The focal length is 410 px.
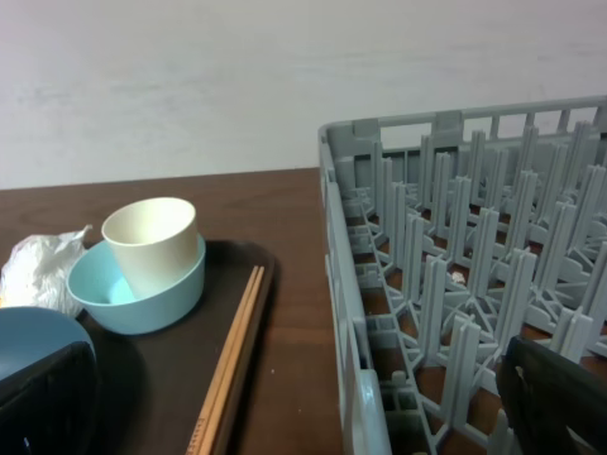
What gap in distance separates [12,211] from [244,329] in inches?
18.68

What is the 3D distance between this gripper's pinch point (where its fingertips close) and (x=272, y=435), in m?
0.192

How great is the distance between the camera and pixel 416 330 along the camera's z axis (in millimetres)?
313

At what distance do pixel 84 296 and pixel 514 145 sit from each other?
18.97 inches

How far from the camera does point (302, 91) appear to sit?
1.860ft

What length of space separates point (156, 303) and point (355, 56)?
0.407 metres

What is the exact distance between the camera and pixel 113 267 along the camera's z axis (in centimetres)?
38.6

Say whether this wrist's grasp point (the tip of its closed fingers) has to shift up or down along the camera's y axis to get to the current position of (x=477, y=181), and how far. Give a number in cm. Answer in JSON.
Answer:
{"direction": "up", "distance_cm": 8.7}

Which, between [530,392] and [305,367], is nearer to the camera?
[530,392]

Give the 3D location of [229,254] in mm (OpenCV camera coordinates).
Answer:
(-78, 29, 432)

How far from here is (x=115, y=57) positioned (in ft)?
1.815

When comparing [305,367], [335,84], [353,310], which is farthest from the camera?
[335,84]

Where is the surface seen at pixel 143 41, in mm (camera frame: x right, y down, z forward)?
(-215, -251, 542)

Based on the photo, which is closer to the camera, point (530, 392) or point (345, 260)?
point (530, 392)

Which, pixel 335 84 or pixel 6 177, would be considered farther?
pixel 6 177

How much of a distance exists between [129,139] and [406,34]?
42.1cm

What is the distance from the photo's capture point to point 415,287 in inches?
12.90

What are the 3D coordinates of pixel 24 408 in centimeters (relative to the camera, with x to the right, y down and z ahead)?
(-4.9, 3.2, 7.0)

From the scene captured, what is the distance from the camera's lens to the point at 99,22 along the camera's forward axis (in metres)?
0.532

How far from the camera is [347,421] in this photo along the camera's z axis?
228 mm

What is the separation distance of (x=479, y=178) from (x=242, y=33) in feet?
1.154

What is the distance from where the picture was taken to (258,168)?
0.628 metres

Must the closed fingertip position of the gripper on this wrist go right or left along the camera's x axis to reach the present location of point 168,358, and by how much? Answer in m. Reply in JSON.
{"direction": "left", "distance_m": 0.103}

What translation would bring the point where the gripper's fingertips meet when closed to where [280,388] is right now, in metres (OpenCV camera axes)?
(-0.013, 0.079, 0.194)

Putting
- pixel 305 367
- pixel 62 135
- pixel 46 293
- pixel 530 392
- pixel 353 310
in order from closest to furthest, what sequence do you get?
pixel 530 392 < pixel 353 310 < pixel 305 367 < pixel 46 293 < pixel 62 135

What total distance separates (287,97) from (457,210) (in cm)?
31.5

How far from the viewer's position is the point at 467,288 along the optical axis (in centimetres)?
33.5
